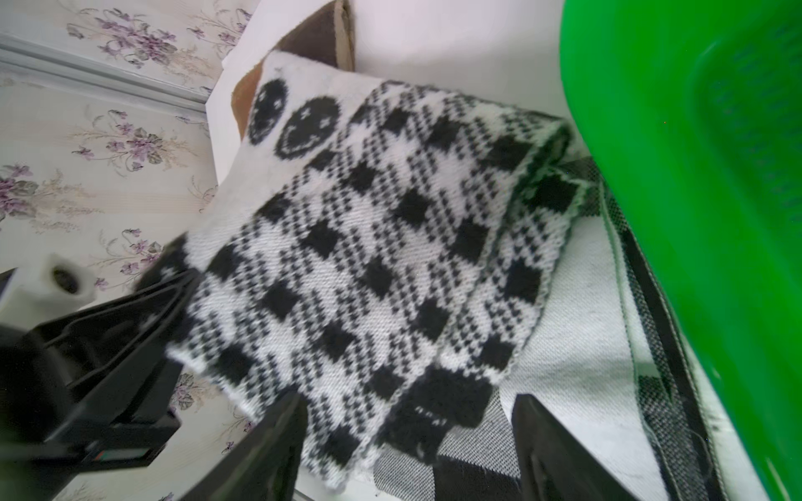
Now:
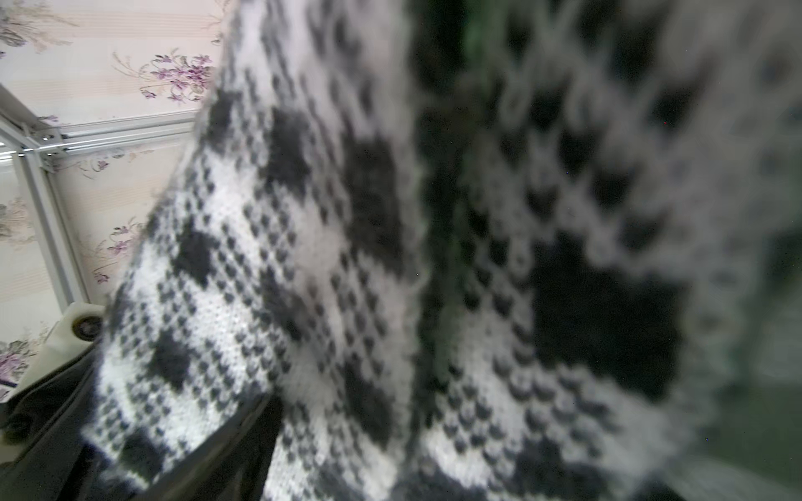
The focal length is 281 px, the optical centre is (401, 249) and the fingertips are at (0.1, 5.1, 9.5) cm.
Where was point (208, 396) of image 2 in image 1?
[303, 326]
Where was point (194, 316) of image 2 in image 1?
[309, 275]
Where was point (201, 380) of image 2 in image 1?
[300, 314]
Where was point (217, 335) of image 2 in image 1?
[322, 288]
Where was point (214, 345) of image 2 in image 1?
[317, 294]
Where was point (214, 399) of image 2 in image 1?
[306, 328]
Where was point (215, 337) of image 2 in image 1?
[320, 289]
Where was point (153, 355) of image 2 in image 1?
[265, 295]
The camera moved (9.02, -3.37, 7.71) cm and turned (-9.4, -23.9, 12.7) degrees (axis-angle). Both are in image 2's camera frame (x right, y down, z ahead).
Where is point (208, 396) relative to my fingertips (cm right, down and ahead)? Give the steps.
In image 1: (303, 326)
Lens distortion: small
With the camera's turn undone = (303, 326) rotated by (9.4, 23.9, -12.7) degrees = (437, 281)
Shift in x = 437 - 208 = 229 px
Pixels from centre = 437 - 401 = 36 px
Depth = (focal length * move right - pixels from centre * move ahead) / shift = (281 * 9.02 - 36 * 7.71) / 229 = (2534.62 - 277.56) / 229 = 2257.06 / 229 = 9.9 cm
Right of the camera: about -6.8 cm
Down from the camera: about 4.8 cm
From the fingertips = (right, down, depth) - fingertips = (-6.8, 4.8, 9.9) - (0.1, 5.1, 9.5) = (-6.9, -0.3, 0.4) cm
Is that point where the fingertips would close? no
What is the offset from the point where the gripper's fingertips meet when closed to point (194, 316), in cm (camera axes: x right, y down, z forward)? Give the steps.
In image 1: (309, 275)
Lens distortion: small
With the camera's turn undone = (309, 275) rotated by (9.4, 23.9, -12.7) degrees = (431, 234)
Shift in x = 431 - 194 = 237 px
Pixels from centre = 431 - 401 = 30 px
Depth = (focal length * move right - pixels from centre * move ahead) / shift = (281 * 9.02 - 30 * 7.71) / 237 = (2534.62 - 231.3) / 237 = 2303.32 / 237 = 9.7 cm
Right of the camera = (x - centre x) * depth / focal length = (194 - 401) * 9.7 / 281 = -7.1 cm
Down from the camera = (y - centre y) * depth / focal length = (316 - 249) * 9.7 / 281 = 2.3 cm
From the fingertips = (right, down, depth) - fingertips = (-7.1, 2.3, 9.7) - (0.1, 5.1, 9.5) = (-7.2, -2.8, 0.2) cm
Is that point where the fingertips would close? no
